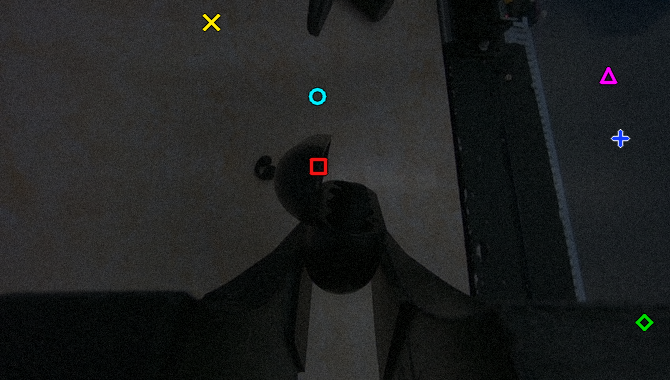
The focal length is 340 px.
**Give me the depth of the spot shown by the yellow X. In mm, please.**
Approx. 405 mm

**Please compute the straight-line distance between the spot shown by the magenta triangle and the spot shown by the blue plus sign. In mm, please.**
Approx. 97 mm

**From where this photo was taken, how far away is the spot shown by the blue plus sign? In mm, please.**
Approx. 442 mm

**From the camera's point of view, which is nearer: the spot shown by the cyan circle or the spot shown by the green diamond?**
The spot shown by the green diamond

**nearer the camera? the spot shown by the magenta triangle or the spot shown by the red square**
The spot shown by the red square

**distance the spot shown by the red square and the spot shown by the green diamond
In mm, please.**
Approx. 92 mm

